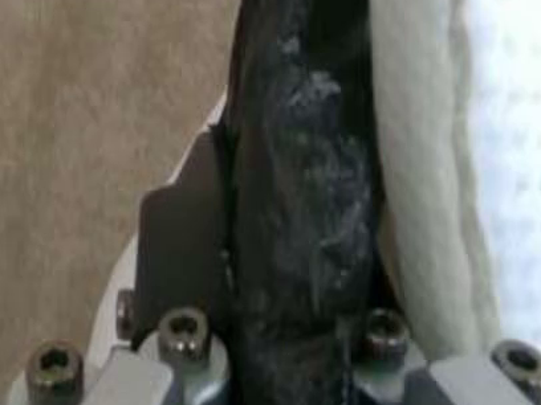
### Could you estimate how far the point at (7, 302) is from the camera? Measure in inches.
The point at (7, 302) sits about 19.4 in away.

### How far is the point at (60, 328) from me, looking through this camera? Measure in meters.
The camera is 0.502 m from the point at (60, 328).

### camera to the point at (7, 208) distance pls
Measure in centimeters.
The point at (7, 208) sits about 51.9 cm away.

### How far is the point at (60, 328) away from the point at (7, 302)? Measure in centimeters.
Around 4.5 cm.

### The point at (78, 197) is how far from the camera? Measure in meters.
Around 0.547 m.

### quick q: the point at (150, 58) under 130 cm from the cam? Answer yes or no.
yes

